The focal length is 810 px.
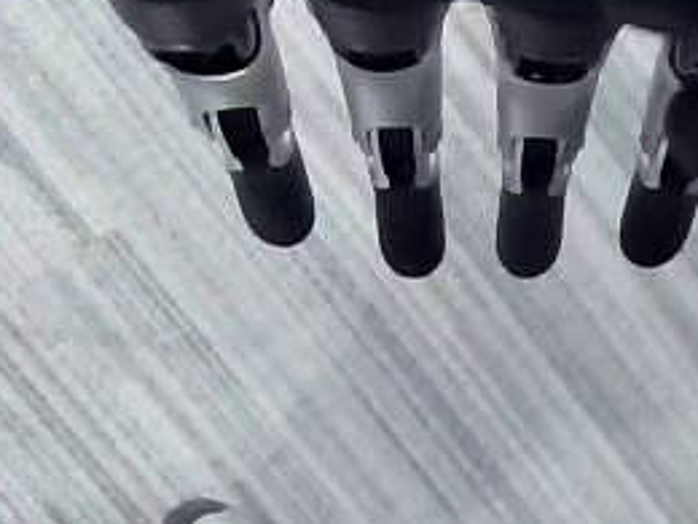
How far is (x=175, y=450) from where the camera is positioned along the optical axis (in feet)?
2.039

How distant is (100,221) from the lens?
25.66 inches

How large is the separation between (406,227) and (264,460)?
46.5 centimetres

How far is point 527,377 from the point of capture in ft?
2.166

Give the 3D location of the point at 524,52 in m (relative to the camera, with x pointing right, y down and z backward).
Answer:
(0.030, -0.036, -0.141)

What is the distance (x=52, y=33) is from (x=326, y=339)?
0.283 meters

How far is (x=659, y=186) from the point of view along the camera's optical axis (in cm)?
16.7

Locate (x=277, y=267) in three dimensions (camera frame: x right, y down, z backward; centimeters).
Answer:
(-5.0, 0.6, -65.8)

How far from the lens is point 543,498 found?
638mm

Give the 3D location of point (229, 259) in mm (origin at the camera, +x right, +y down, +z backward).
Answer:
(-84, 0, -655)

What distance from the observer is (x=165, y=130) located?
670 millimetres

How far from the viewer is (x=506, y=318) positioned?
66.9 centimetres

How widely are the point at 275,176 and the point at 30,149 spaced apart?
52.2 cm

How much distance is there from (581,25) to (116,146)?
57.7 centimetres

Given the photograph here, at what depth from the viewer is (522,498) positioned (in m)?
0.637

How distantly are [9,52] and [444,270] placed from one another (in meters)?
0.334

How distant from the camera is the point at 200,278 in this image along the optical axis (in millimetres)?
650

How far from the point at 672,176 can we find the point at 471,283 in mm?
517
